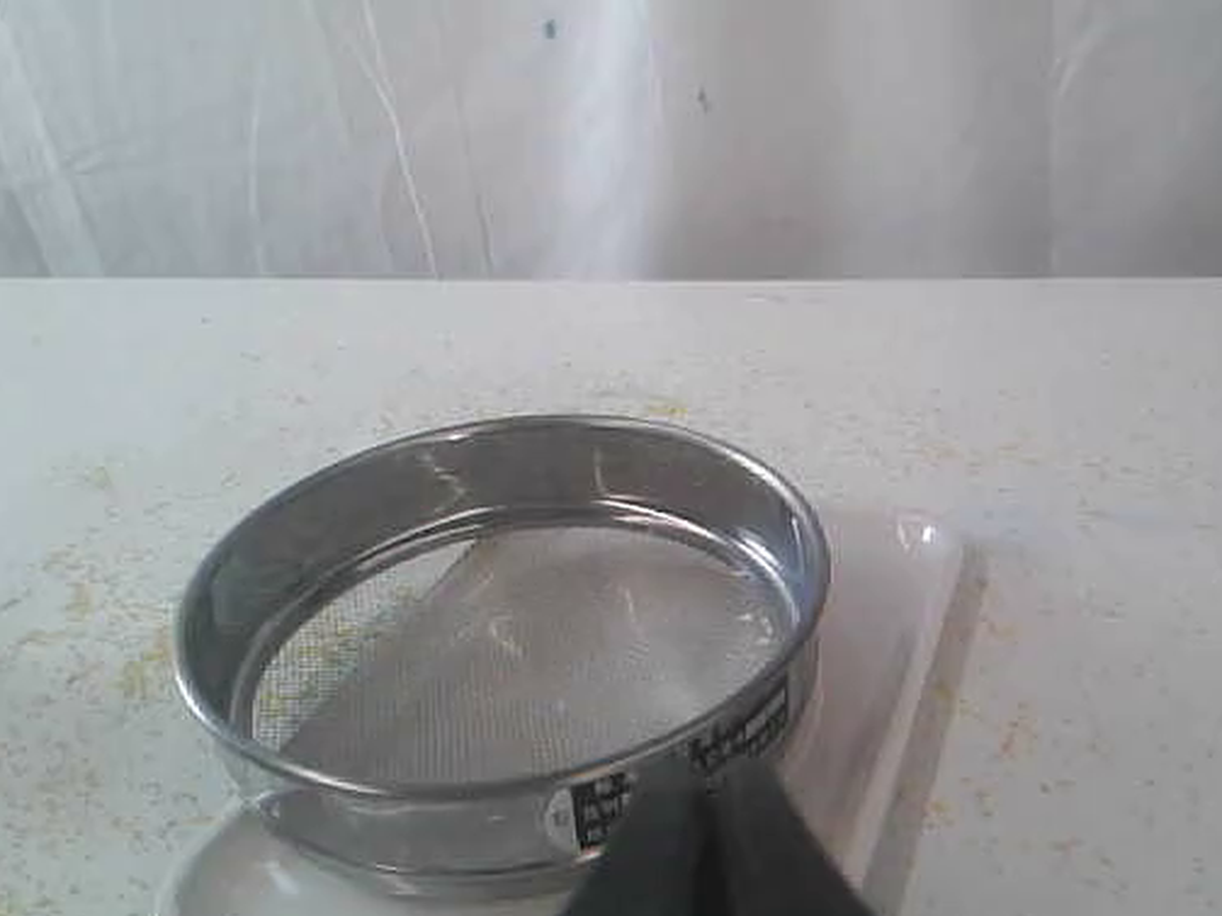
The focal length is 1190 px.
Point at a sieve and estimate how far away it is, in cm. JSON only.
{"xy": [440, 654], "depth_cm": 44.0}
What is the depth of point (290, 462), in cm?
59.3
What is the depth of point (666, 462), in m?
0.453
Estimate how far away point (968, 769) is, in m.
0.365
